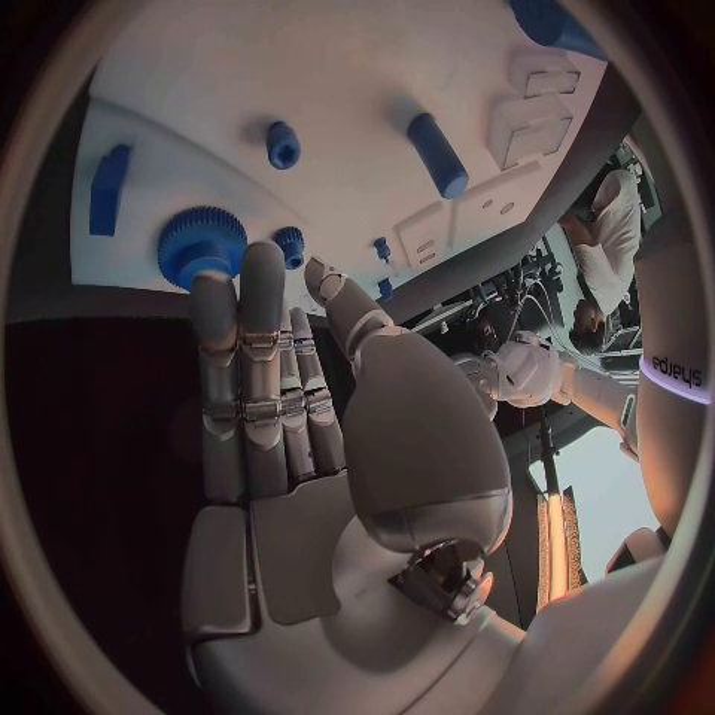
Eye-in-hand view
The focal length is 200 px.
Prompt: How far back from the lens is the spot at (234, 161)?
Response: approximately 0.065 metres

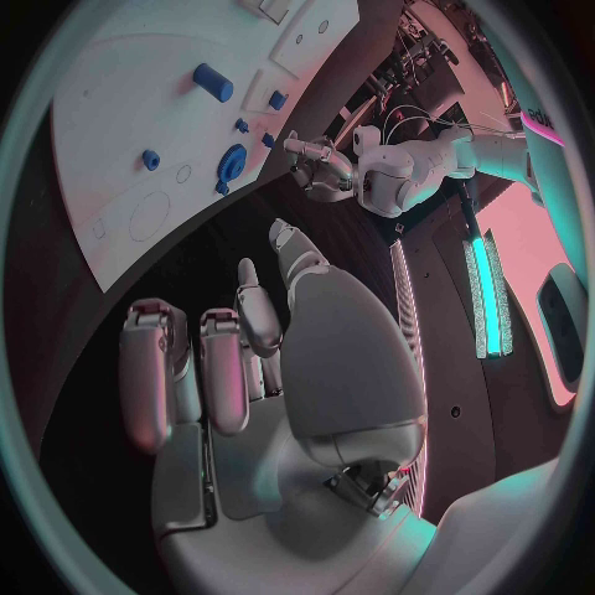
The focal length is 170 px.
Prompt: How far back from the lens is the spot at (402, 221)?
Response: approximately 2.335 metres

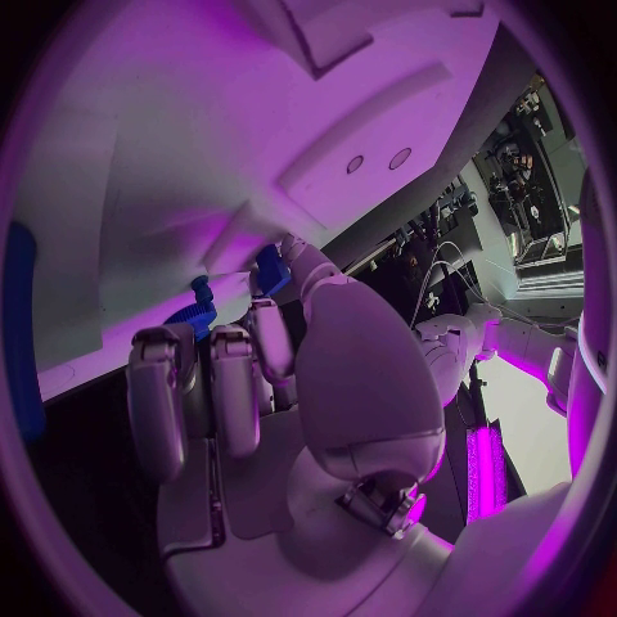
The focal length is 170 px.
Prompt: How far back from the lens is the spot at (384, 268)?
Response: approximately 2.070 metres

